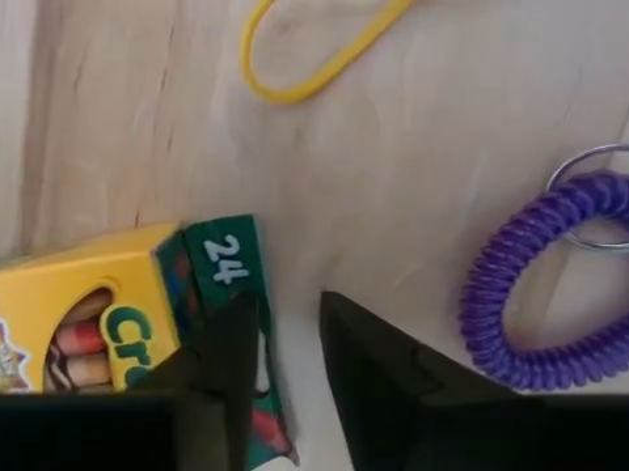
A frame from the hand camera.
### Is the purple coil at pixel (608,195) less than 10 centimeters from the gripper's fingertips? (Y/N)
Y

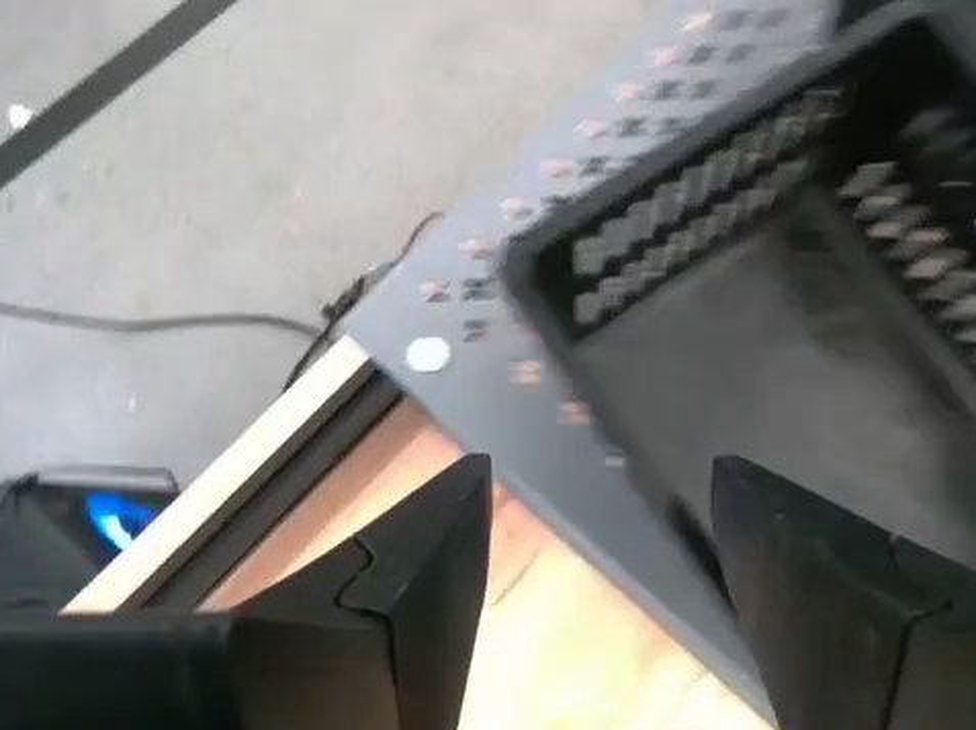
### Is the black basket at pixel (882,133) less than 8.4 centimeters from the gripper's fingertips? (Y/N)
N

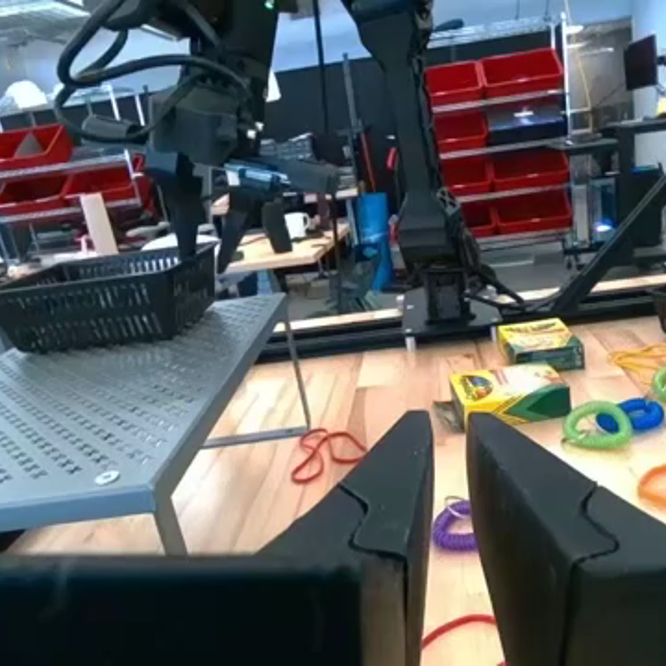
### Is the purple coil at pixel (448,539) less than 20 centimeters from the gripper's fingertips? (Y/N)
N

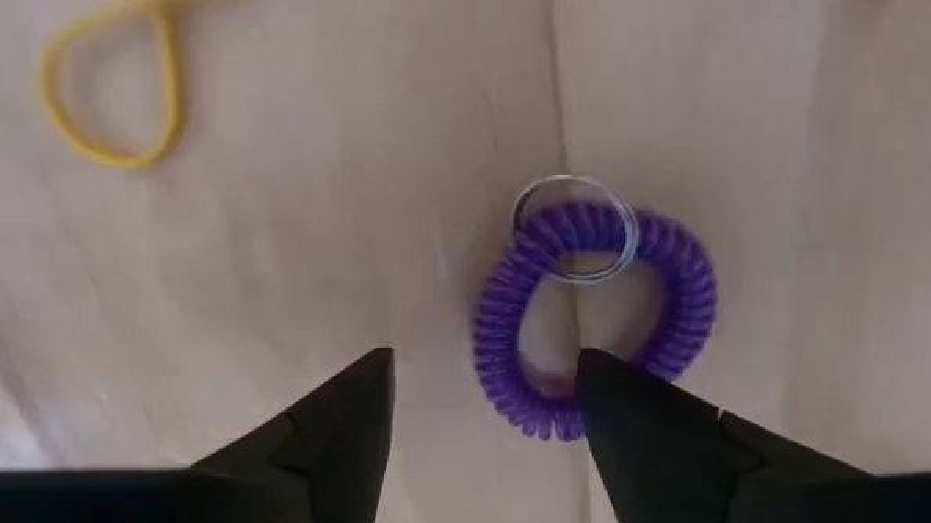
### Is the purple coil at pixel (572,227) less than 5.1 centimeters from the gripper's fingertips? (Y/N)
Y

